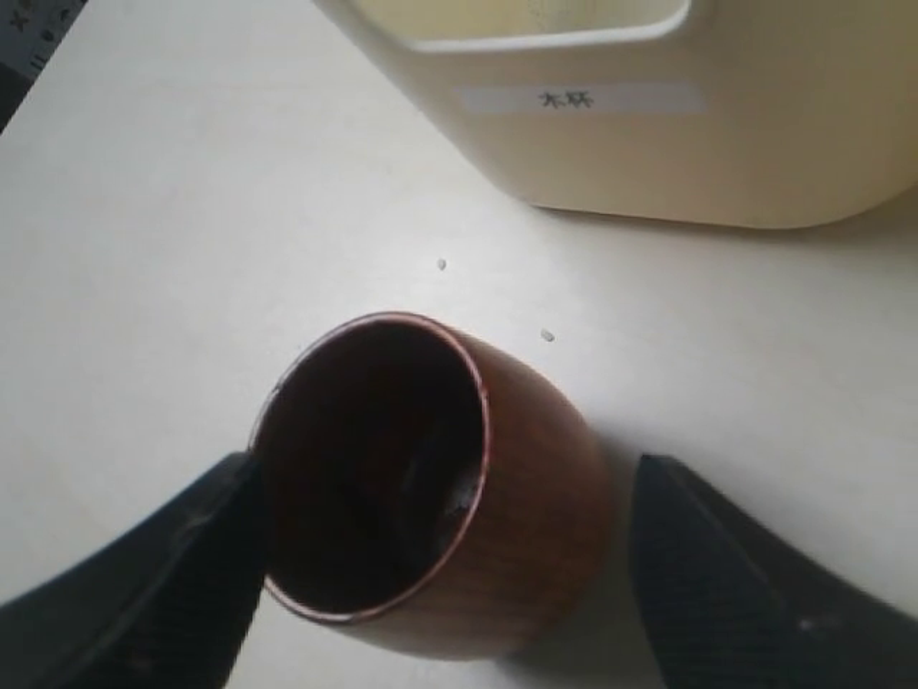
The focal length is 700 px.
Is the wooden cup positioned less than 0.05 meters from the arm's fingertips? Answer yes or no.
no
